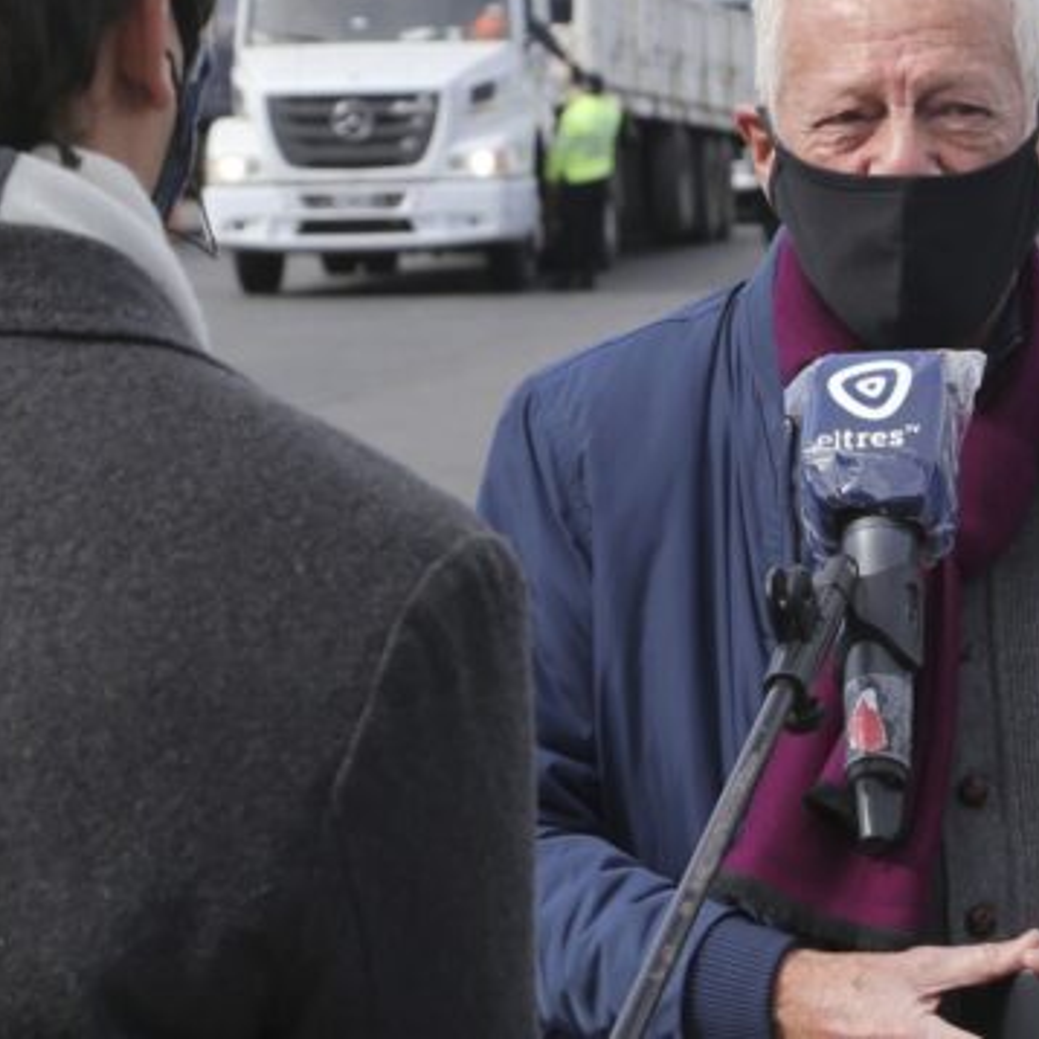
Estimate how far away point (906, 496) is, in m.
2.365
